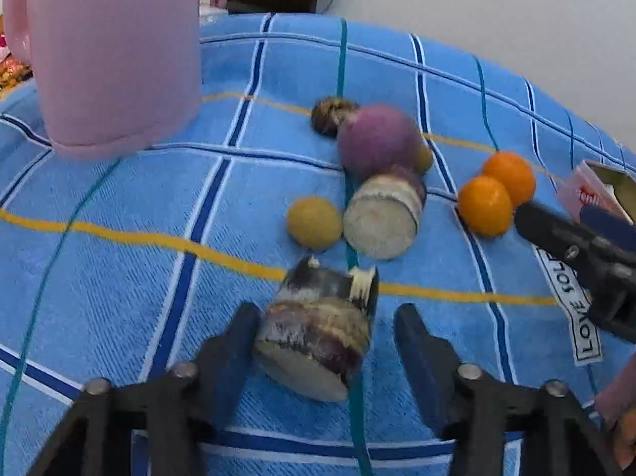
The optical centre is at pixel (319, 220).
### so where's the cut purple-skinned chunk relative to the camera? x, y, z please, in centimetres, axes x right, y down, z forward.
(-0.2, 3.1, 8.8)

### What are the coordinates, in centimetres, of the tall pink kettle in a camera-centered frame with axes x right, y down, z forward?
(-11.5, -11.9, 10.9)

